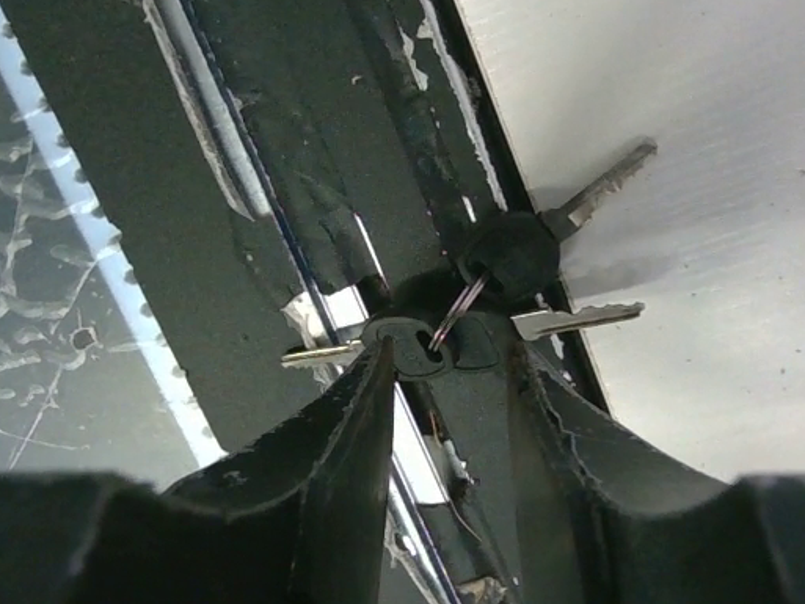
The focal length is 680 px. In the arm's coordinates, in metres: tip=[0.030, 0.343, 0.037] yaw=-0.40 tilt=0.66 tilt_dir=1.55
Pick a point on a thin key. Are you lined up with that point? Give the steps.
Thin key: pixel (545, 322)
Spot straight below the gripper: (473, 322)
Gap right in the image ≈ 0.018 m
Gap up in the image ≈ 0.001 m
Image right, in the arm's axes = (cos(yaw), sin(yaw)) = (cos(-0.40), sin(-0.40)) = (0.921, -0.389)
Image up, in the arm's axes = (-sin(yaw), cos(yaw)) = (0.389, 0.921)
Move = gap right × image right + gap up × image up = 0.018 × (0.921, -0.389) + 0.001 × (0.389, 0.921) = (0.017, -0.006) m
New position = tip + move = (0.030, 0.343) + (0.017, -0.006) = (0.047, 0.337) m
Length of the move = √(0.017² + (-0.006)²) = 0.018 m
Lined up (within 0.02 m)? 0.018 < 0.02, so yes
